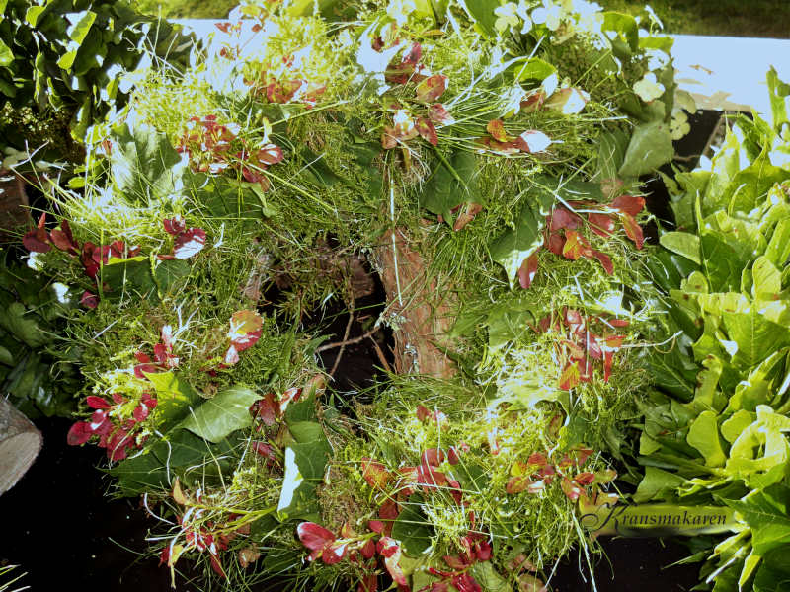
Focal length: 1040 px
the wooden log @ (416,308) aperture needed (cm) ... 5.9
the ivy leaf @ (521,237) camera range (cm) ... 86.9
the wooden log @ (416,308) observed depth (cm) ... 93.9
